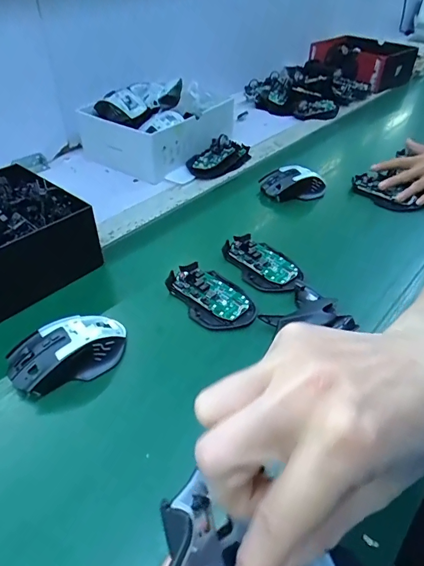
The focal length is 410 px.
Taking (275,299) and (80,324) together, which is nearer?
(80,324)

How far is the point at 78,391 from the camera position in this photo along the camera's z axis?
0.394m

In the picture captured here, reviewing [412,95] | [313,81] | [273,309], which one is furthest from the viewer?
[412,95]

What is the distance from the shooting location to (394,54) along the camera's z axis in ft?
3.504

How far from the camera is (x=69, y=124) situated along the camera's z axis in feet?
2.526

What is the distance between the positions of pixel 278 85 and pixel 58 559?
1.053 metres

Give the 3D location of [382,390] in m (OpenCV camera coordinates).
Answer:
(0.062, 0.039, 0.147)

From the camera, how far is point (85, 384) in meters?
0.397

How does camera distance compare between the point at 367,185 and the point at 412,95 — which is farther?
the point at 412,95

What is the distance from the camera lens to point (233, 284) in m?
0.504

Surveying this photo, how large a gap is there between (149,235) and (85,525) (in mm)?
379

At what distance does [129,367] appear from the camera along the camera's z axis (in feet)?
1.353

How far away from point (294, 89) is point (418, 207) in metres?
0.525

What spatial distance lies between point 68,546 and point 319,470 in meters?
0.301

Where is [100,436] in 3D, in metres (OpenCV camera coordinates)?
(-0.106, 0.146, 0.387)

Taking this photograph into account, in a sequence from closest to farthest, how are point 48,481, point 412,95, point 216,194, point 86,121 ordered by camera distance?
1. point 48,481
2. point 216,194
3. point 86,121
4. point 412,95

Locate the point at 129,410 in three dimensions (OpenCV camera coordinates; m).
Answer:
(-0.081, 0.125, 0.399)

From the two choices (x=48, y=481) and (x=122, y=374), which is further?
(x=122, y=374)

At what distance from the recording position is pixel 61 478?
364mm

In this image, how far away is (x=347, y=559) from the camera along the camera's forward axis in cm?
17.5

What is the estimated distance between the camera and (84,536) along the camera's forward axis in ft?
1.130

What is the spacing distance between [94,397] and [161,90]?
2.059 ft

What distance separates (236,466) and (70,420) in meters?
0.292
